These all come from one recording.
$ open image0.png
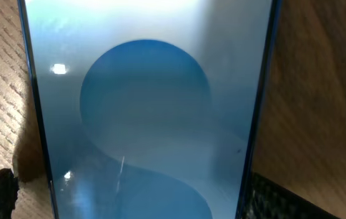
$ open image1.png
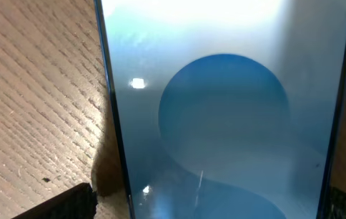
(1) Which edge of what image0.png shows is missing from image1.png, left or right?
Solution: right
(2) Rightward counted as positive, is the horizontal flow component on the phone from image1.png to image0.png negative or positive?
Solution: negative
